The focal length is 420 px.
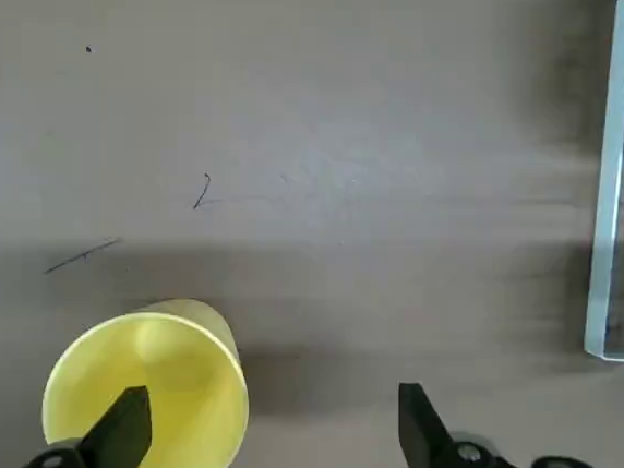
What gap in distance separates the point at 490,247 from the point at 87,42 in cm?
25.8

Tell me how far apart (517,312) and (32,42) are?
0.319 m

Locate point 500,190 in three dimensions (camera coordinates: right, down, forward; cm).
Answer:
(11.4, -2.7, 25.9)

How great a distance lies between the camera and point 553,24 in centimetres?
25.9

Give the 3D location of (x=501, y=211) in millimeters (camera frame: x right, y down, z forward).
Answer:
(115, -14, 260)

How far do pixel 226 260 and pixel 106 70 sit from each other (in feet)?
0.402

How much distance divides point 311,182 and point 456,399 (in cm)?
16.1

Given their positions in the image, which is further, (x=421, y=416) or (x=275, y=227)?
(x=275, y=227)

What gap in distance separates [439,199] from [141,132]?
17.5 centimetres

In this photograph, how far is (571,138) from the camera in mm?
263

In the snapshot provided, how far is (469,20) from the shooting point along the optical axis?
0.252 metres

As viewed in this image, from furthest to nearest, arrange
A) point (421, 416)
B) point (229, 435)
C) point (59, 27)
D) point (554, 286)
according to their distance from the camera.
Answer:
point (554, 286) → point (59, 27) → point (229, 435) → point (421, 416)

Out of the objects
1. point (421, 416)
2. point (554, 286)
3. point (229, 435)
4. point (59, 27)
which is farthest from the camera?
point (554, 286)

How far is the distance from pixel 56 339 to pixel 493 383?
26.0cm

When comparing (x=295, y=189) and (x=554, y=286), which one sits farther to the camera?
(x=554, y=286)

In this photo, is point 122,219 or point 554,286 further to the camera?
point 554,286

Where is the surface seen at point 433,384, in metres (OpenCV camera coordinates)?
(0.074, 0.092, 0.259)

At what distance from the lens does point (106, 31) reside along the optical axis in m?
0.226

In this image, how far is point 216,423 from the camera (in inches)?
7.68

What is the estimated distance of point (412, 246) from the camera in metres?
0.253

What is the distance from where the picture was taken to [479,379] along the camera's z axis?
0.263 metres

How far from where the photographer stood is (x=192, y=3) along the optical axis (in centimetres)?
23.1

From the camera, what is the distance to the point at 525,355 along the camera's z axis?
0.872ft
